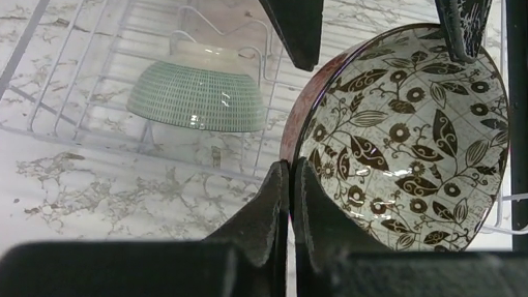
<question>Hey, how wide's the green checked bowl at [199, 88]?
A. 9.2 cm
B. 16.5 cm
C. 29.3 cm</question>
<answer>A</answer>
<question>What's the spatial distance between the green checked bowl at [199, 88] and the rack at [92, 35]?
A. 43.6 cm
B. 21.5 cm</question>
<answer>B</answer>
